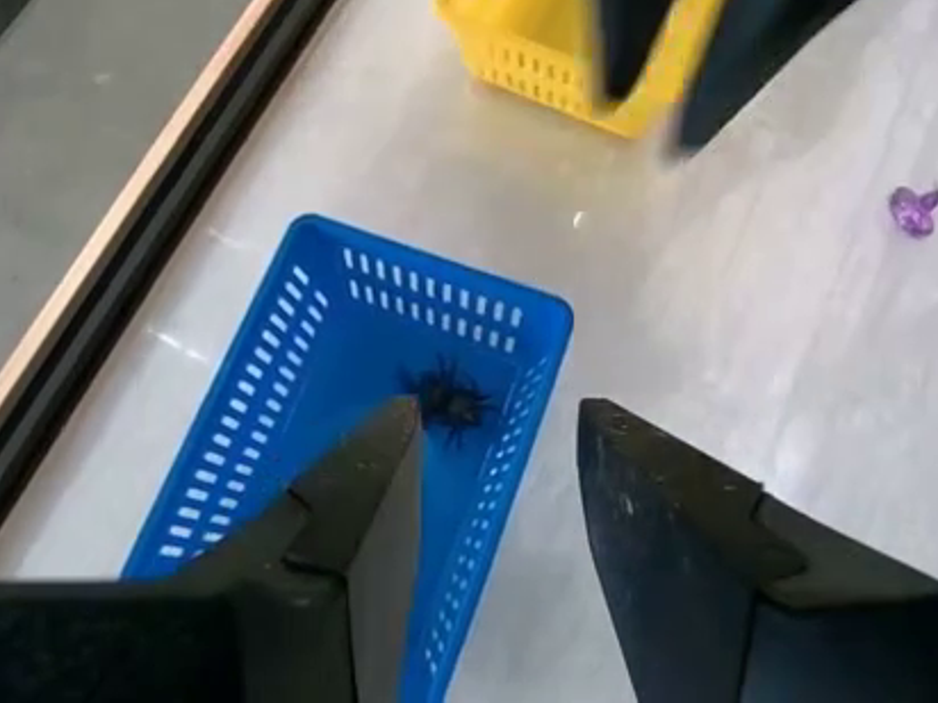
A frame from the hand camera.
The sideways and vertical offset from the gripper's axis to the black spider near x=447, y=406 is 0.5 cm to the left and 9.2 cm down.
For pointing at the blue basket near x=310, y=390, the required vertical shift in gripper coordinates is down.
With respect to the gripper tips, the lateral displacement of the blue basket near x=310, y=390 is 6.4 cm to the left.
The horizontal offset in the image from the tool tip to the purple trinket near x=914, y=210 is 20.4 cm to the right.
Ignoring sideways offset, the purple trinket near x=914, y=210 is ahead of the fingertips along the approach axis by 22.6 cm.
